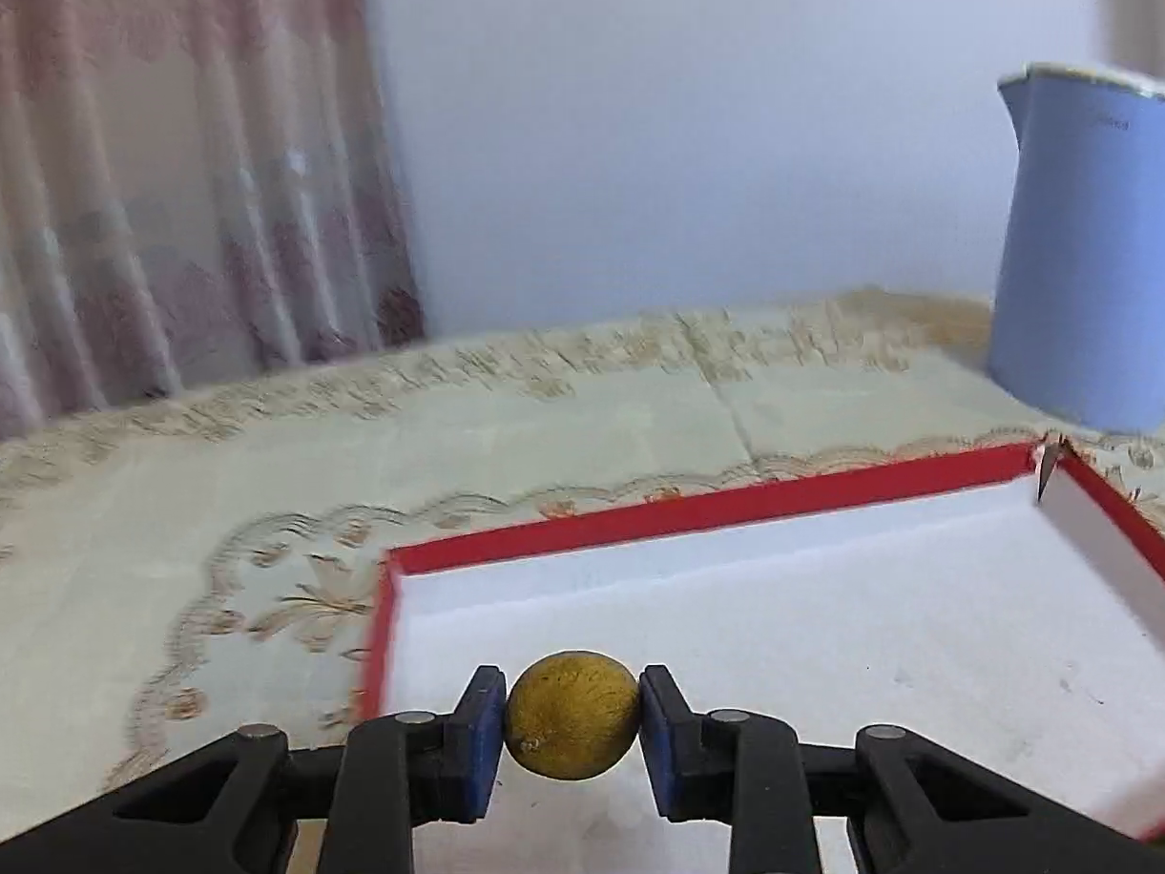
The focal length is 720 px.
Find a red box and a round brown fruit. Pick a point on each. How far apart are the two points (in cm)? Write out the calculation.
Red box: pixel (711, 504), depth ≈ 29.2 cm
Round brown fruit: pixel (572, 714), depth ≈ 13.4 cm
Difference across the image ≈ 7.1 cm
Depth difference = 29.2 - 13.4 = 15.8 cm
Straight-line distance = √(difference across the image² + depth difference²) = √(7.1² + 15.8²) = 17.3 cm
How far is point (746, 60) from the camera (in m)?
0.921
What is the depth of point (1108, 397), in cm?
36.1
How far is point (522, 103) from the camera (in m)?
1.037
